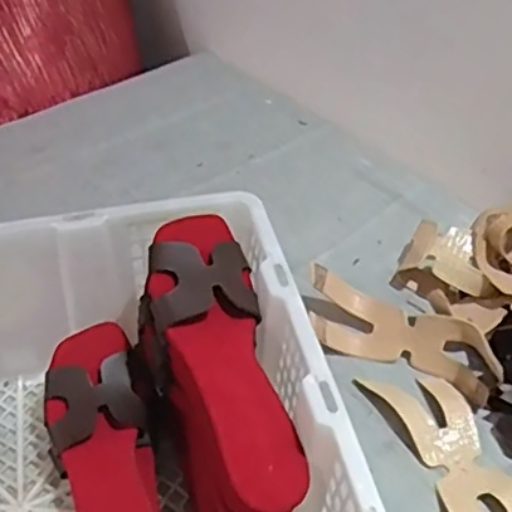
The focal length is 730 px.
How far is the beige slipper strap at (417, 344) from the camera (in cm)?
69.9
